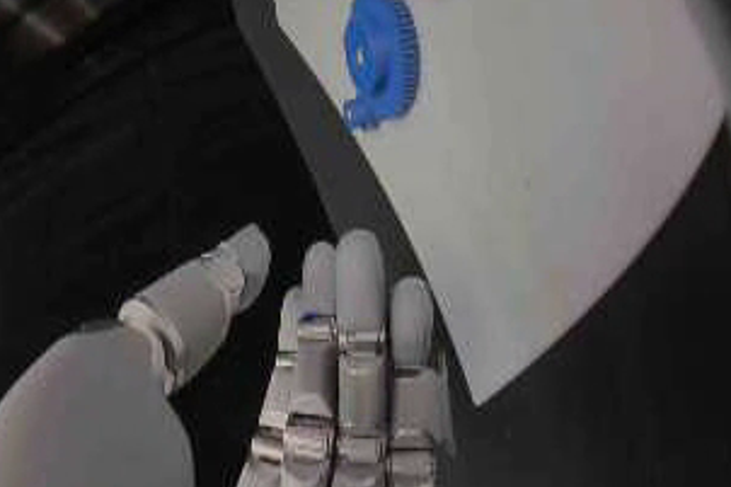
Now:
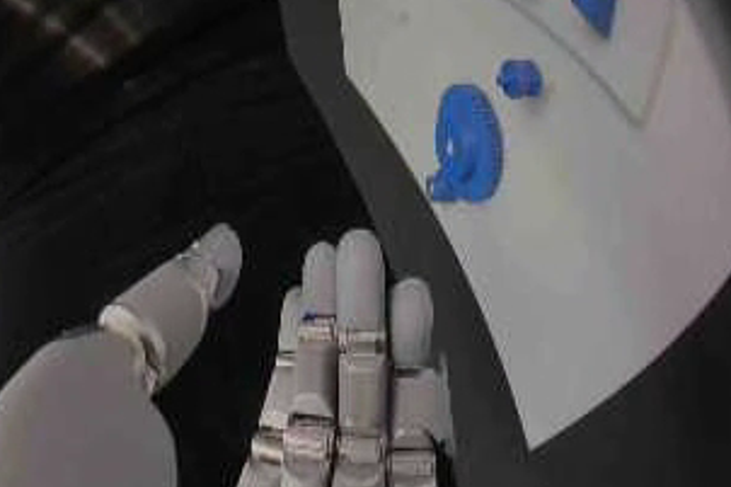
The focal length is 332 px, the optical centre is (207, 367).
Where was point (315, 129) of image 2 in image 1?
[272, 101]
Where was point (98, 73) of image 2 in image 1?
[55, 51]
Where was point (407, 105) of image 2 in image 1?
[325, 33]
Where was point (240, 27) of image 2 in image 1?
[198, 2]
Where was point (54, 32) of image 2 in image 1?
[9, 12]
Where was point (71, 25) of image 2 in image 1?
[27, 3]
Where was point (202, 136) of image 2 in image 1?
[157, 112]
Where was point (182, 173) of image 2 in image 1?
[136, 150]
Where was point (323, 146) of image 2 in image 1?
[279, 117]
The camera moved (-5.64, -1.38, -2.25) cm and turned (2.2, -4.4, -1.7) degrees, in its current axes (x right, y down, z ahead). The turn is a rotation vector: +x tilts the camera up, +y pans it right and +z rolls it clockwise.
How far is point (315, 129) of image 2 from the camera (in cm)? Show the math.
Same point in image 1: (272, 101)
Lens distortion: too large to triangulate
Estimated depth ≈ 97.2 cm
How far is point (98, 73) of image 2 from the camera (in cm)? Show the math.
Same point in image 1: (55, 51)
Lens distortion: too large to triangulate
Estimated depth ≈ 114.2 cm
